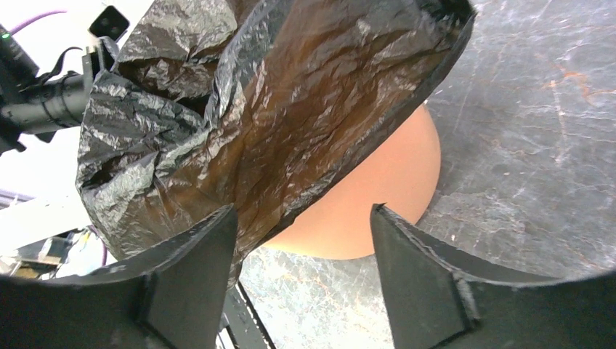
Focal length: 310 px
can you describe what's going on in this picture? a crinkly dark plastic bag is draped over a smooth, rounded peach-orange object on a grey, marbled-looking surface. two dark gripper fingers reach in from the bottom edge. there's also some black mechanical equipment at the left, against a very bright background.
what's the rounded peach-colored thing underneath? it's partly under a crumpled dark plastic bag.
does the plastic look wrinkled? yes, it's pretty crinkly
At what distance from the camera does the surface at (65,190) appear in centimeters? ~47.7 centimetres
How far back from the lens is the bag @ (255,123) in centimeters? ~13.3 centimetres
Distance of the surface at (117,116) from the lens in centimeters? ~24.6 centimetres
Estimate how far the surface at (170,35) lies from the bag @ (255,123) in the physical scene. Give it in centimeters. ~19.6 centimetres
